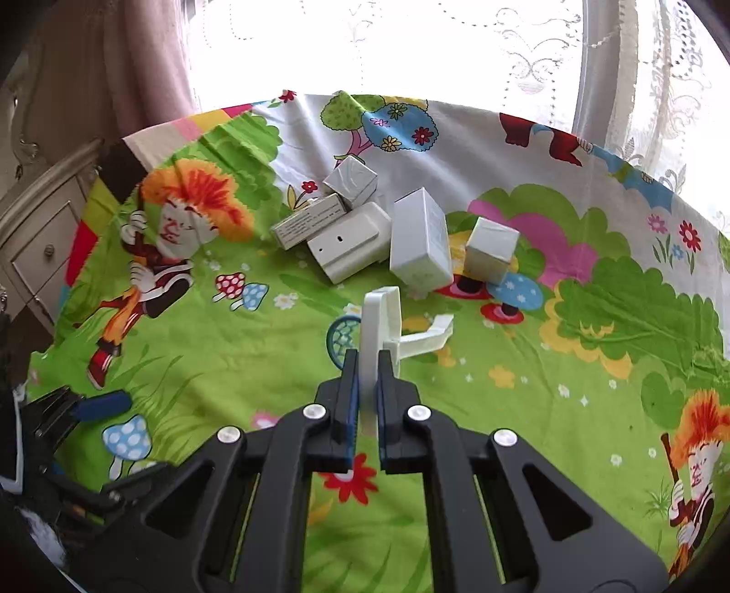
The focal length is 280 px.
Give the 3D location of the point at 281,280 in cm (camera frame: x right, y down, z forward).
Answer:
(-8.3, -0.3, 25.7)

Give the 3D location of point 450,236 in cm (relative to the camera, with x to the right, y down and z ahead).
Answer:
(8.1, -4.7, 27.2)

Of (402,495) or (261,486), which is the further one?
(402,495)

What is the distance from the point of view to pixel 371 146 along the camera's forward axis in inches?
12.33

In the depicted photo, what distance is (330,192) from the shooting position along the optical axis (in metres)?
0.28

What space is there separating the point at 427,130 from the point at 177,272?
1.057 ft

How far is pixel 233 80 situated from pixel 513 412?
62.3 centimetres

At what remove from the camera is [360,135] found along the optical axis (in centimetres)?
32.2

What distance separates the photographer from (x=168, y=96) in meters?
0.29

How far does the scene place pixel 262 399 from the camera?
17.0 centimetres

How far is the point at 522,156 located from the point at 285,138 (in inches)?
11.27

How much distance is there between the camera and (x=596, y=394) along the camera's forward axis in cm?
15.3

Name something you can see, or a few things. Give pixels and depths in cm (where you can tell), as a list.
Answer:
- small cube [491,248]: 21.2 cm
- wrapped cube [351,180]: 27.1 cm
- long printed box [308,222]: 26.1 cm
- flat rounded case [348,241]: 25.6 cm
- pale drawer cabinet [41,237]
- tall box [420,240]: 22.3 cm

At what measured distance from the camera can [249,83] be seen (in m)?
0.39

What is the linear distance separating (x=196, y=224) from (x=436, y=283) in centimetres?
23.6

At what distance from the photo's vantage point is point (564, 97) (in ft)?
0.75

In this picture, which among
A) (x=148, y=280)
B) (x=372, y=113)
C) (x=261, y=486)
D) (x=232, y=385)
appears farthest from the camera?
(x=372, y=113)

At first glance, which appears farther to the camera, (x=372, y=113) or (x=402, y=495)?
(x=372, y=113)
